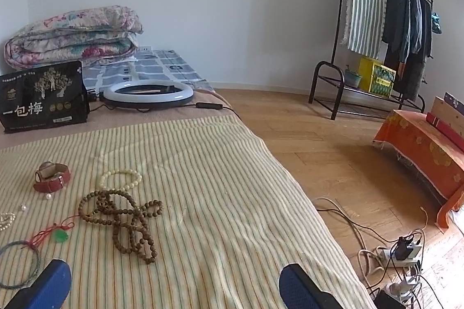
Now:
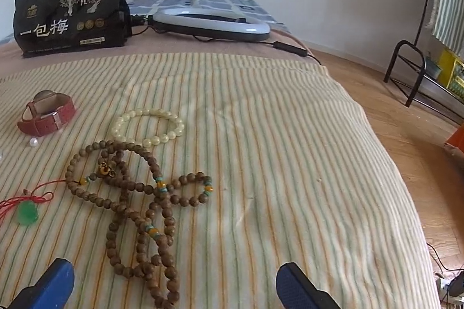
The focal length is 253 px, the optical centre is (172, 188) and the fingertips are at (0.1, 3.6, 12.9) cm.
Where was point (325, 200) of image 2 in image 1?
[230, 202]
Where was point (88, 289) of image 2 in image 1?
[108, 265]
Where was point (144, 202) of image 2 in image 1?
[128, 218]
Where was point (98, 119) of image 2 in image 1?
[88, 178]
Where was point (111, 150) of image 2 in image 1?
[103, 195]
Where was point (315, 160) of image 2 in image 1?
[223, 182]
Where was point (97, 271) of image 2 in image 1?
[111, 255]
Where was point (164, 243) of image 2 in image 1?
[146, 232]
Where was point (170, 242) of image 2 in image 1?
[148, 232]
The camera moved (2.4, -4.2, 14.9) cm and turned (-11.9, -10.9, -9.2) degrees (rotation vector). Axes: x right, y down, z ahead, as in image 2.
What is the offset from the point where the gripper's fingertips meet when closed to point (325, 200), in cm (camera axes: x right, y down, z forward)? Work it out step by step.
Same point in image 1: (230, 202)
Lens distortion: too large to triangulate
Estimated depth ≈ 17.5 cm
Right of the camera ≈ 12.2 cm
Down from the camera ≈ 0.9 cm
Offset = (right, down, depth) - fingertips = (12.2, 0.9, 17.5) - (0.1, 3.6, 12.9) = (12.1, -2.7, 4.6) cm
Between the fingers? no
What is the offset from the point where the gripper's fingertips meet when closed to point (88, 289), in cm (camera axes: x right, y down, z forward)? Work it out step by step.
Same point in image 1: (108, 265)
Lens distortion: large, but it mostly cancels out here
Without the rotation = (108, 265) rotated by (11.9, 10.9, 9.2) degrees = (152, 202)
Shift in y = 202 - 289 = -87 px
Pixels from centre = 202 - 188 = 14 px
Depth = (focal length · move down - pixels from centre · move ahead) / shift = (253 · (-4.2) - 14 · 14.9) / (-87) = (-1062.6 - 208.6) / (-87) = -1271.2 / (-87) = 14.6 cm
Right of the camera ≈ -5.4 cm
Down from the camera ≈ 6.5 cm
Offset = (right, down, depth) - fingertips = (-5.4, 6.5, 14.6) - (0.1, 3.6, 12.9) = (-5.5, 2.9, 1.7) cm
Between the fingers? no
